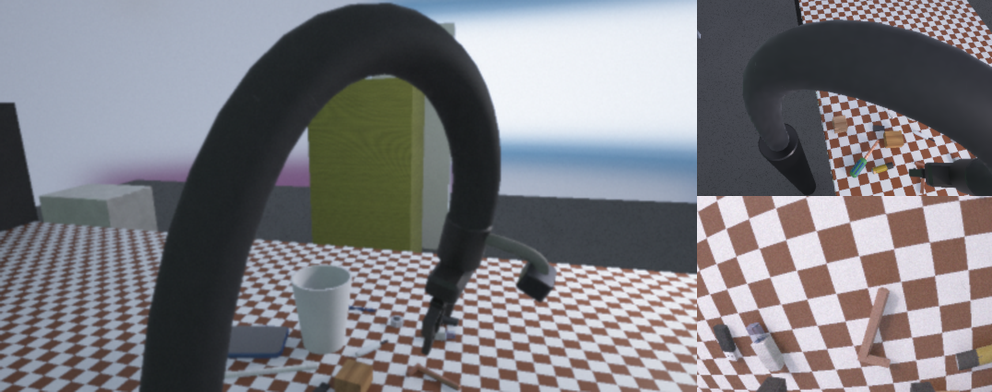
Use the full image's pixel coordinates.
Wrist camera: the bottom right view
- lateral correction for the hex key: right 0.6 in
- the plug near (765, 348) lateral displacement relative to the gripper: left 2.9 in
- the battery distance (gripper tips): 4.4 in
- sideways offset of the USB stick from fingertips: left 4.7 in
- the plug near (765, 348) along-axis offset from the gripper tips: 2.3 in
